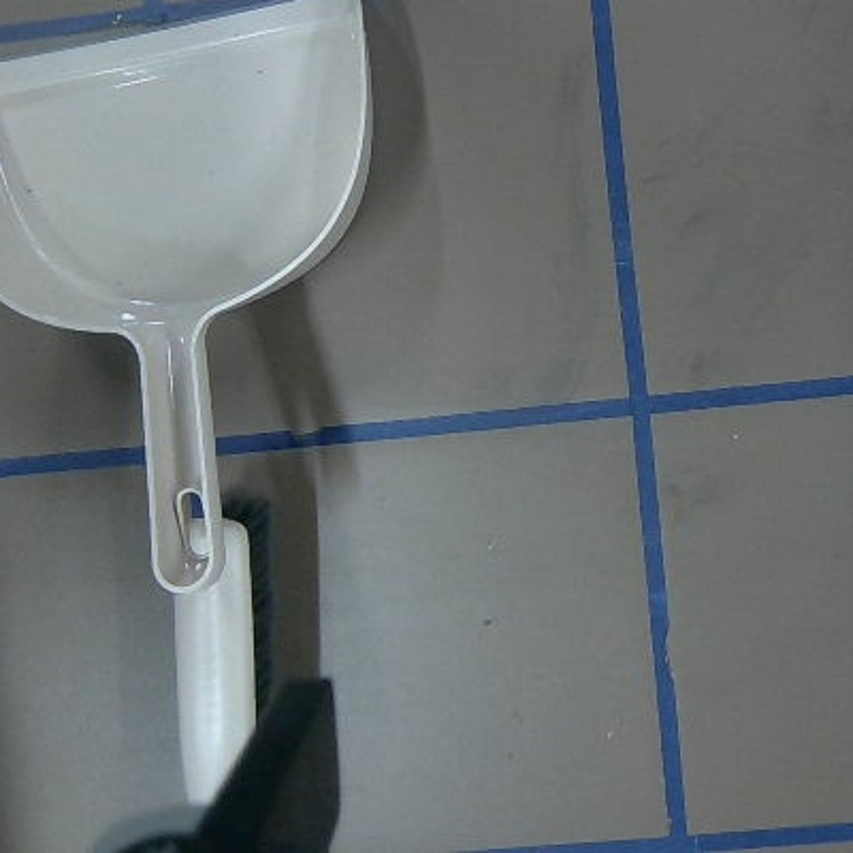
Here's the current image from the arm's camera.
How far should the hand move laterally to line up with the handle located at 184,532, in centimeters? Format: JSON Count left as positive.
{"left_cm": 19.0}
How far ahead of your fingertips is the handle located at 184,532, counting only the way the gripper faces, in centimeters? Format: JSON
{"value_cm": 29.3}
